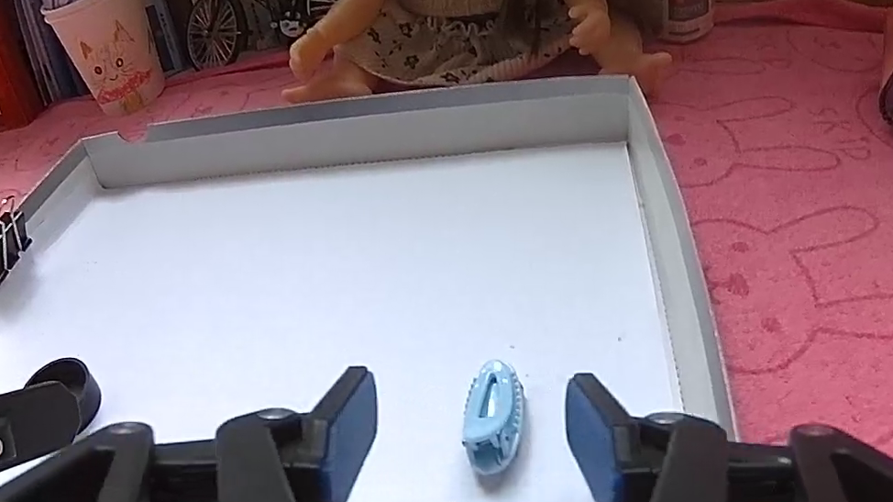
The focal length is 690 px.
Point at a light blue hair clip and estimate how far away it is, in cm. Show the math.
Position in the image: (494, 426)
Opposite edges: (463, 417), (524, 423)
Span in pixels = √((524 − 463)² + (423 − 417)²) = 61 px
Real span ≈ 1.7 cm
Depth = focal length × real span ÷ span in pixels = 690 × 1.7 ÷ 61 = 19.2 cm
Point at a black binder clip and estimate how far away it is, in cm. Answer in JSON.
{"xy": [0, 240], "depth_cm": 26.7}
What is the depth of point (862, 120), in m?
0.311
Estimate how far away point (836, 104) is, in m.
0.327
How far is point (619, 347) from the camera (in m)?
0.217
